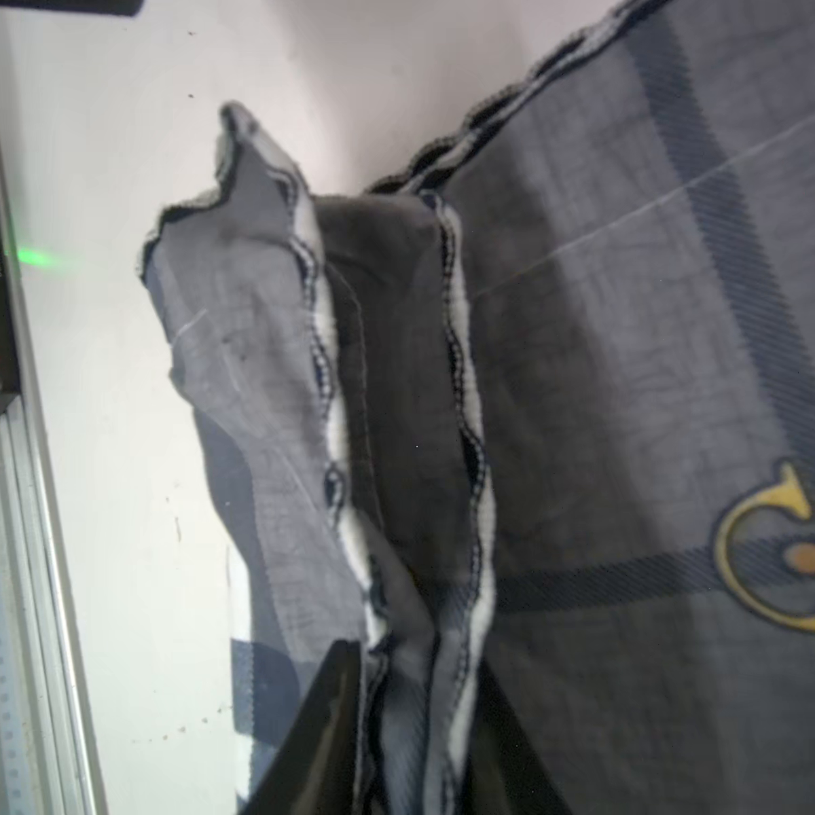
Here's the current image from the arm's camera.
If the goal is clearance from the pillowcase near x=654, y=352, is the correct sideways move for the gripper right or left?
left
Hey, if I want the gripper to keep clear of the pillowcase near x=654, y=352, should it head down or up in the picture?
down
